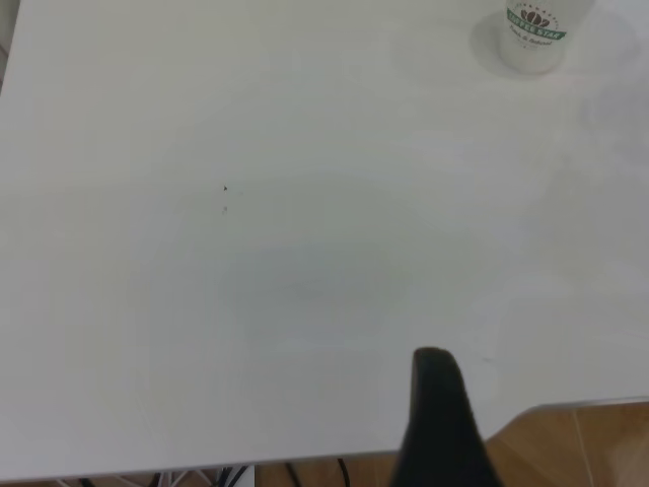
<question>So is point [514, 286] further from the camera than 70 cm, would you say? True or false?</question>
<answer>False.</answer>
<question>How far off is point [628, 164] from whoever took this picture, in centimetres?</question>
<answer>55.7</answer>
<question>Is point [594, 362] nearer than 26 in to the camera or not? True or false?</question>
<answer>True.</answer>
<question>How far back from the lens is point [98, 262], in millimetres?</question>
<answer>523</answer>
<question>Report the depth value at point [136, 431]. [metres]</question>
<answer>0.462</answer>
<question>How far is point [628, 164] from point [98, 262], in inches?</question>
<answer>18.4</answer>
